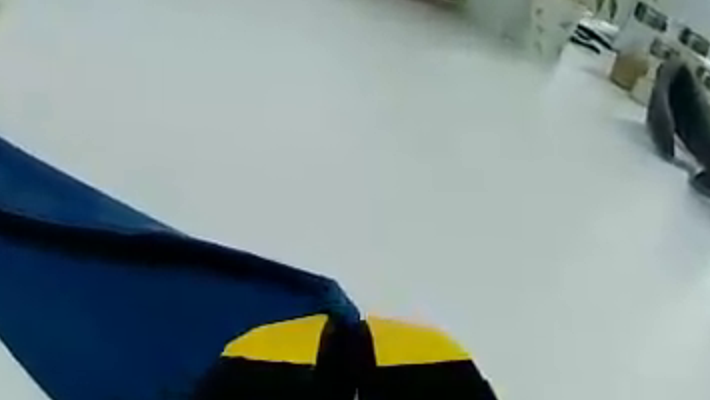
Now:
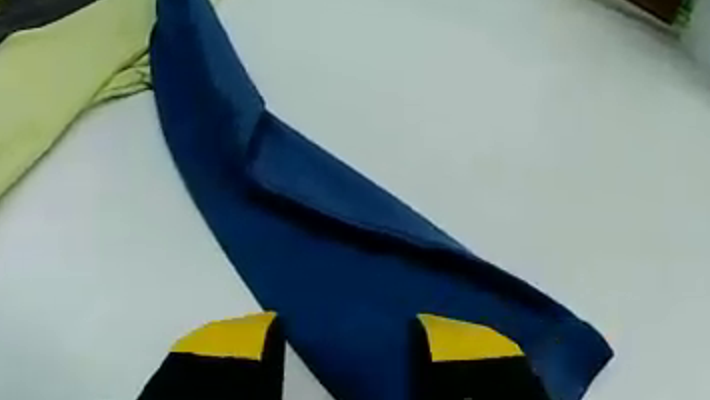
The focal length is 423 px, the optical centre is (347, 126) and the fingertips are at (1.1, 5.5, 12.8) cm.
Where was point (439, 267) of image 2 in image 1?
[160, 259]
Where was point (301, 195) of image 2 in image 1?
[5, 203]
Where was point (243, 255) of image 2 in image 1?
out of view
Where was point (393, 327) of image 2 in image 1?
[106, 328]
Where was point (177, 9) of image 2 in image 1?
out of view
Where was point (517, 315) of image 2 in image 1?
[276, 296]
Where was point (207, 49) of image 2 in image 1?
out of view
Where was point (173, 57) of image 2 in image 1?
out of view
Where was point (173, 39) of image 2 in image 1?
out of view
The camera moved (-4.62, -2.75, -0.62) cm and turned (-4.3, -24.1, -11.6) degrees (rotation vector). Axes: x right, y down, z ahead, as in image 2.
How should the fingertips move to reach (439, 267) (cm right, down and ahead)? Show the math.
Match in image 1: (160, 259)
Lens distortion: too large to triangulate
Depth by eye ≈ 15.1 cm
Right of the camera ≈ 3.5 cm
Down from the camera ≈ 5.3 cm
From the fingertips = (right, down, depth) - fingertips = (3.5, 5.3, 15.1) - (1.1, 5.5, 12.8) = (2.4, -0.2, 2.3) cm
Would the fingertips close on that exact spot? no
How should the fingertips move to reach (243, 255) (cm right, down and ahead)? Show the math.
Match in image 1: out of view, so can't triangulate
Depth by eye ≈ 15.1 cm
Right of the camera ≈ -3.9 cm
Down from the camera ≈ 4.8 cm
From the fingertips = (right, down, depth) - fingertips = (-3.9, 4.8, 15.1) - (1.1, 5.5, 12.8) = (-5.0, -0.7, 2.3) cm
Would the fingertips close on that exact spot? no
